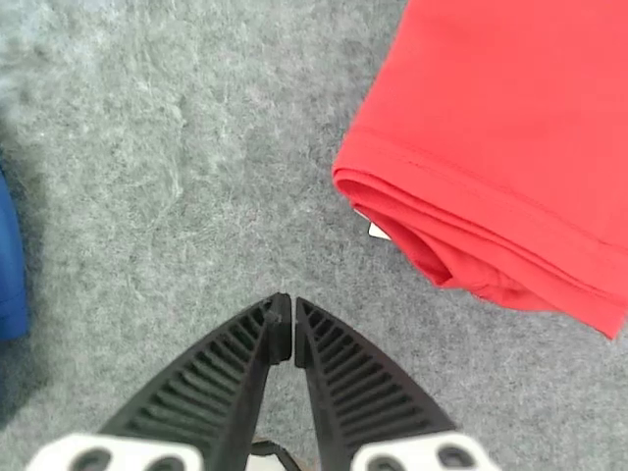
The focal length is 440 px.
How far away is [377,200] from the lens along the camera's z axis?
162 mm

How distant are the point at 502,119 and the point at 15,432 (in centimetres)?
26.1

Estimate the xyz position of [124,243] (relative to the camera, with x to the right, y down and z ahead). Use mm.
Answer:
(-98, 4, 218)

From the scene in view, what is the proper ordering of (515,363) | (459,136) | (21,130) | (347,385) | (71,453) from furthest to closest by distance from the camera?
(515,363) > (21,130) > (459,136) > (347,385) > (71,453)

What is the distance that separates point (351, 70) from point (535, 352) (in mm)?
183

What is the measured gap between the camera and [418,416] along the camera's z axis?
85 millimetres

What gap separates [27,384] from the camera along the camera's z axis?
21.3 cm

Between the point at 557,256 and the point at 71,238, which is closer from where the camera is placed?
the point at 557,256

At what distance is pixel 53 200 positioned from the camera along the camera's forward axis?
214 mm

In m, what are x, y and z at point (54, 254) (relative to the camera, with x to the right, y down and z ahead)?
(-0.130, 0.009, 0.215)

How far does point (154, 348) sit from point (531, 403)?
0.20 m

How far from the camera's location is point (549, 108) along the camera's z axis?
0.551 ft

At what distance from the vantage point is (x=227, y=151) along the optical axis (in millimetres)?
224

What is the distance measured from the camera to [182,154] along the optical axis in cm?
22.2

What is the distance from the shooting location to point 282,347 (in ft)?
0.42

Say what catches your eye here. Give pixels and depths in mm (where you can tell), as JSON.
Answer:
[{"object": "small white tag", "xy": [377, 230]}, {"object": "red shirt", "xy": [490, 147], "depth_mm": 163}]

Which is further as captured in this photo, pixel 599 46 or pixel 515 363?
pixel 515 363

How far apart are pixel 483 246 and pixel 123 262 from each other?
6.58 inches
